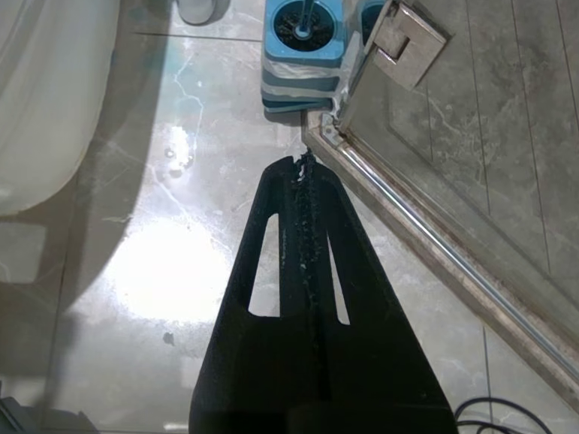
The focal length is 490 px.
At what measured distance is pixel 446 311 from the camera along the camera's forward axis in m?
0.658

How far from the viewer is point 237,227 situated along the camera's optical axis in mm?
657

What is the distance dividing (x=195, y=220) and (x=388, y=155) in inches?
10.73

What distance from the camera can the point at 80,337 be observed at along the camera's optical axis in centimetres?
61.2

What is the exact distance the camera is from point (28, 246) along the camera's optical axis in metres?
0.638

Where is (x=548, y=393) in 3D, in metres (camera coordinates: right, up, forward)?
(0.322, -0.220, 0.637)

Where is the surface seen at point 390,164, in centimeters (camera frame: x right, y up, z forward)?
(12.4, 6.6, 61.6)

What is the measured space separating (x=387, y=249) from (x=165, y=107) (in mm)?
385

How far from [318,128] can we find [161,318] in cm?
32.4

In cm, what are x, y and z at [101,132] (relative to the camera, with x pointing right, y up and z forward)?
(-28.2, 12.6, 69.2)

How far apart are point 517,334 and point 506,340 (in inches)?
0.92

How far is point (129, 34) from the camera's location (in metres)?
0.742

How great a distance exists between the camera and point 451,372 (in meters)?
0.636

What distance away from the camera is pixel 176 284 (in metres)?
0.641

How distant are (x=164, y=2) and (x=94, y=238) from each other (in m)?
0.405

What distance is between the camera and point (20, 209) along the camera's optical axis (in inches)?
25.28

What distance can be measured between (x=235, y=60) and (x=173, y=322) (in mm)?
406

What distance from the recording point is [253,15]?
768 mm
